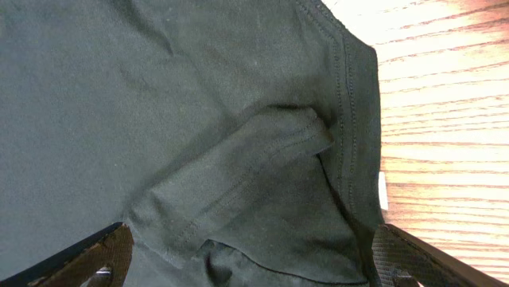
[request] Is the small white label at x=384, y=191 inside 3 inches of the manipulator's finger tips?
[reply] no
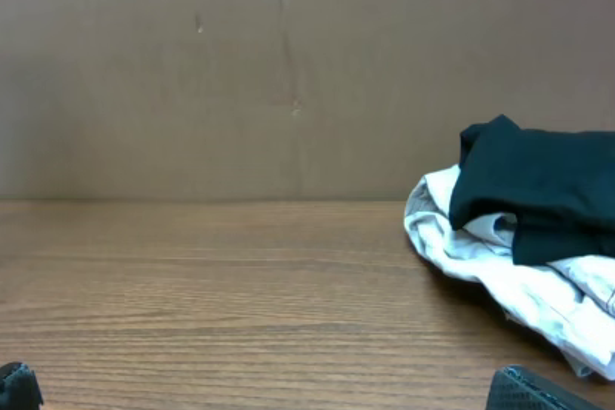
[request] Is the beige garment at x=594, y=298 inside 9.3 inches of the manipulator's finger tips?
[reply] no
